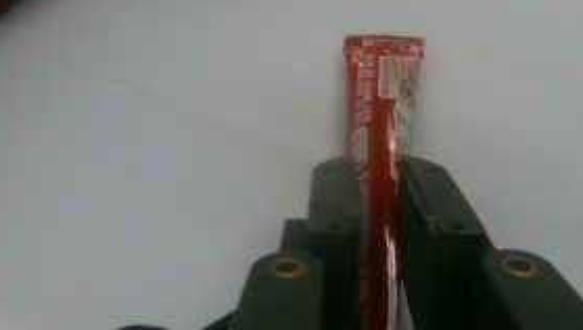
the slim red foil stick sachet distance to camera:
110 mm.
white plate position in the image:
No white plate in view.
